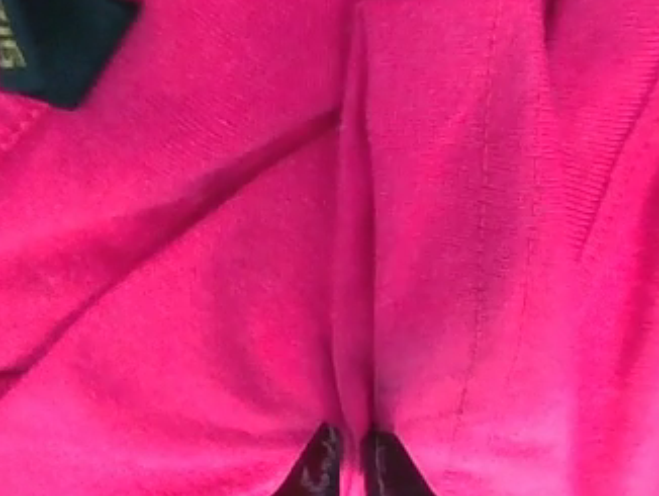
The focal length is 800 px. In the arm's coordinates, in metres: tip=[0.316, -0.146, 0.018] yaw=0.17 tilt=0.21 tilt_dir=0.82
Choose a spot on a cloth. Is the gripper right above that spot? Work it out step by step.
Cloth: pixel (595, 175)
Spot straight below the gripper: (352, 432)
Error right in the image ≈ 0.038 m
Error up in the image ≈ 0.052 m
Image right, in the arm's axes = (cos(yaw), sin(yaw)) = (cos(0.17), sin(0.17)) = (0.986, 0.169)
Image up, in the arm's axes = (-sin(yaw), cos(yaw)) = (-0.169, 0.986)
Move = error right * image right + error up * image up = 0.038 * (0.986, 0.169) + 0.052 * (-0.169, 0.986) = (0.029, 0.058) m
Target = tip + move = (0.316, -0.146) + (0.029, 0.058) = (0.345, -0.088) m
Distance to move = sqrt(0.029^2 + 0.058^2) = 0.065 m
Lined up (within 0.02 m)? 0.065 >= 0.02, so no
